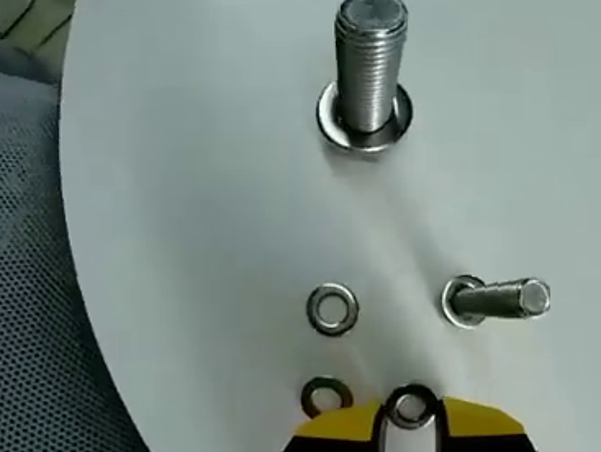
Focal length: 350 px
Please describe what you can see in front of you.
A pale surface with a curved edge holds two threaded metal studs, each with a ring around its base, and some loose metal rings. Yellow and black gripper jaws reach in from the bottom, with a ring between their tips. Dark mesh-like material is visible at the left.
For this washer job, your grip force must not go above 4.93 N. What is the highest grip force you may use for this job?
You may use a grip force of up to 4.93 N.
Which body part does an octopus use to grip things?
An octopus grips things with the suckers on its arms.
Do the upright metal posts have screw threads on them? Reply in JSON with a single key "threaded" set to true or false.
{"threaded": true}
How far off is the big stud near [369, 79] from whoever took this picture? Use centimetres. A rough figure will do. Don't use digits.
ten centimetres
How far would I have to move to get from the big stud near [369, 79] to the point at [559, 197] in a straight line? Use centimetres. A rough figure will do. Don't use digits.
ten centimetres
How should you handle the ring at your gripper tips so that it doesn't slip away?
Hold it by its outer edge with a steady, even grip and move slowly.
